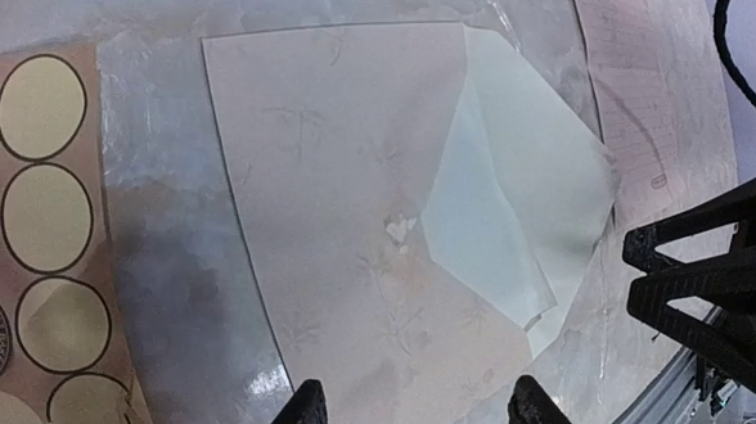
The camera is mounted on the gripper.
> If the camera were rotated 180 degrees about its viewing axis, would the letter at column 630, row 82 appear to the left of the gripper? Format: JSON
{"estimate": "yes"}
> If the goal is to get the letter at column 630, row 82 nearer the photo's vertical midline, should I tap its right or left side? Format: JSON
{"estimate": "right"}
